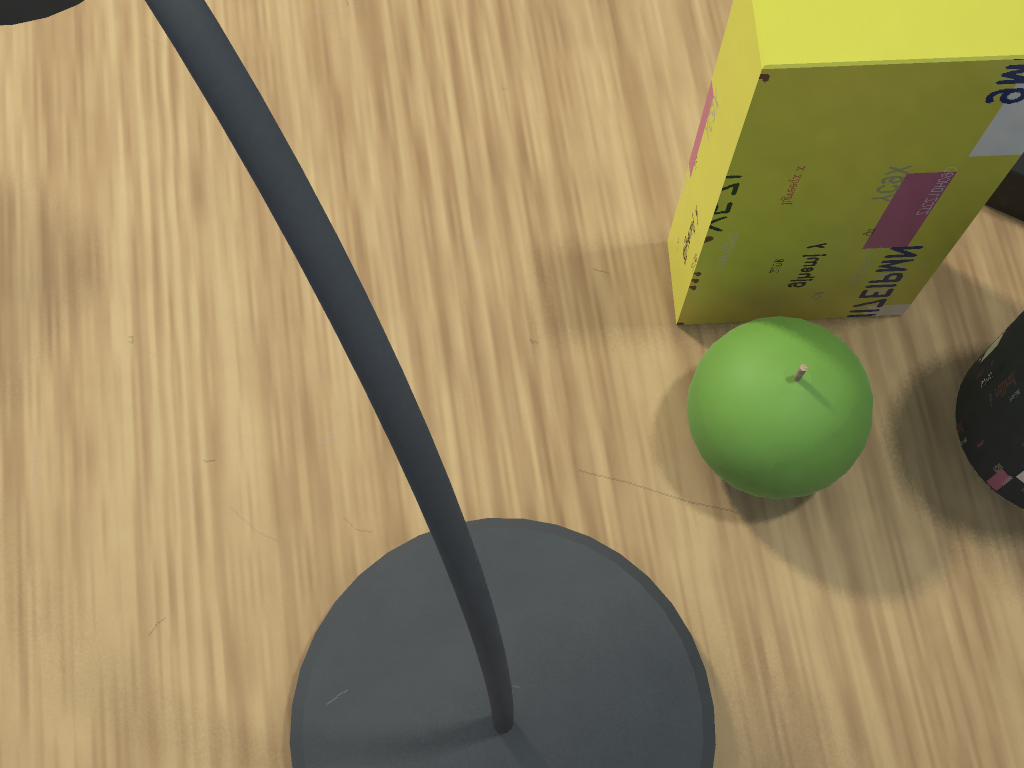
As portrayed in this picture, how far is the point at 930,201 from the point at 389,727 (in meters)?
0.255

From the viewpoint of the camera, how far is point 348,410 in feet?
1.656

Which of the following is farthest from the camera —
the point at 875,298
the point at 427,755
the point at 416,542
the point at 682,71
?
the point at 682,71

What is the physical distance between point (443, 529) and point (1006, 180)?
1.170 ft

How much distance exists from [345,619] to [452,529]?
0.217 m

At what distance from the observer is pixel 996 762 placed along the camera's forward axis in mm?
462

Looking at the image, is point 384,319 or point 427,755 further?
point 384,319

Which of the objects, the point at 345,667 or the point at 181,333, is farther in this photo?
the point at 181,333

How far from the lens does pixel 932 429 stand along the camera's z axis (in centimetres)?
50.5

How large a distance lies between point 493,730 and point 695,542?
0.105m

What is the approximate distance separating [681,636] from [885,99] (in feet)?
0.649

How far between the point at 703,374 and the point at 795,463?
0.046 meters

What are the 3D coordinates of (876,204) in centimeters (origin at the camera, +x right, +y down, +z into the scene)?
(12.1, -5.9, 43.0)

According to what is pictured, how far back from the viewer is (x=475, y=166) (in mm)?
543

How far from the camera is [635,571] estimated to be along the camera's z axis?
46.9 cm

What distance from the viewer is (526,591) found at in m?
0.463

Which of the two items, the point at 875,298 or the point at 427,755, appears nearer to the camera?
the point at 427,755

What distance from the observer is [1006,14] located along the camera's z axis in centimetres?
35.8

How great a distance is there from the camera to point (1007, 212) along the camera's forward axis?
0.536 meters

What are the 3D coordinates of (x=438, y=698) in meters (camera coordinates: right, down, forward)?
(-0.025, 0.109, 0.449)

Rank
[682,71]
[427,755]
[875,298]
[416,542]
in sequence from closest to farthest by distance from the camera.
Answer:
[427,755], [416,542], [875,298], [682,71]

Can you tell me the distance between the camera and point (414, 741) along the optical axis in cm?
44.4

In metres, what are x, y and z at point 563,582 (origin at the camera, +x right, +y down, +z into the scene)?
(0.018, 0.071, 0.464)
